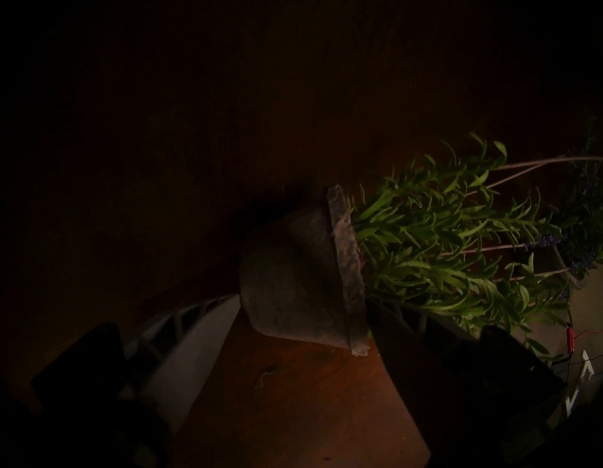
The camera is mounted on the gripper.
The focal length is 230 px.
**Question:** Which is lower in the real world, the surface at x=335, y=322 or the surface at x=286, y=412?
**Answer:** The surface at x=286, y=412

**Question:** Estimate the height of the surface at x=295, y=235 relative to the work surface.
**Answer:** About 7.7cm

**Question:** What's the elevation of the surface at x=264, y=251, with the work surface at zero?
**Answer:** About 6.7cm

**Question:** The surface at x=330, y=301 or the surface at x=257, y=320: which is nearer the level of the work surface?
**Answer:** The surface at x=257, y=320

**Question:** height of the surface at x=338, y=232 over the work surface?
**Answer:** About 9.1cm

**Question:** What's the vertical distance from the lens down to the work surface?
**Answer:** About 17.3cm

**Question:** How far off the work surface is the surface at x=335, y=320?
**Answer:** About 7.0cm

